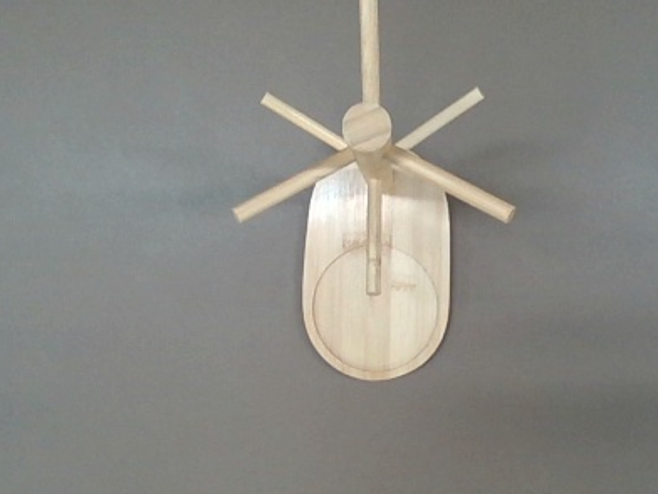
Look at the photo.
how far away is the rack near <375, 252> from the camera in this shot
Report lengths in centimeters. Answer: 57 cm or so.
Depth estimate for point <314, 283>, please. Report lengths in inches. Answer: Depth: 24 in.
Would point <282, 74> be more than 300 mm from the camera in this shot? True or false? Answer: true
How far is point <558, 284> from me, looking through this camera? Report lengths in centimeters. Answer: Roughly 60 cm.
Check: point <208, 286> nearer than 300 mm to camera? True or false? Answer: false
